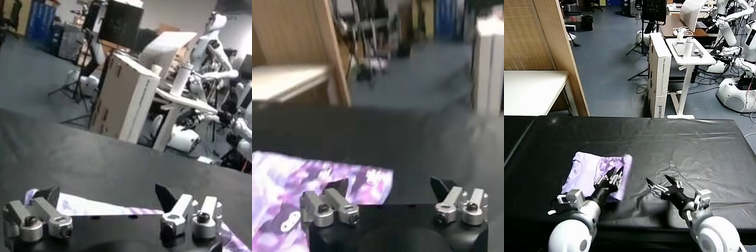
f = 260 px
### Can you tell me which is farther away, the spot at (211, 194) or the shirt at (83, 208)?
spot at (211, 194)

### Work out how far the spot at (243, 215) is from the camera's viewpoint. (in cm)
60.3

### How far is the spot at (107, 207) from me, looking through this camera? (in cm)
39.2

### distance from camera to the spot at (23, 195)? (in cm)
33.1

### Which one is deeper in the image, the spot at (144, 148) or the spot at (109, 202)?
spot at (144, 148)

